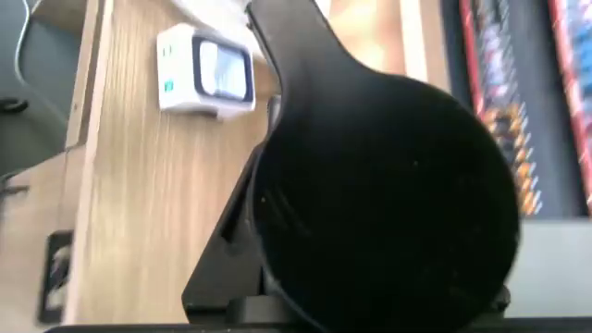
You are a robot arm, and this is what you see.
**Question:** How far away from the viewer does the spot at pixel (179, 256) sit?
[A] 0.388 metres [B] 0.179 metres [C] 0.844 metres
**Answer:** A

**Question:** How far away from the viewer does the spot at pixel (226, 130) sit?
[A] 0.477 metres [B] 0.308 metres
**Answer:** A

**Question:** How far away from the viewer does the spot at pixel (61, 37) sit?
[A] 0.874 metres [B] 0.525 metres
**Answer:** A

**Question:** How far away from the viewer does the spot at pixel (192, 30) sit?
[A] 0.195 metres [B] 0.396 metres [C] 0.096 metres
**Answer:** B

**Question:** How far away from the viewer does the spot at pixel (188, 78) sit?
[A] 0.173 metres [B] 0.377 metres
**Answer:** B

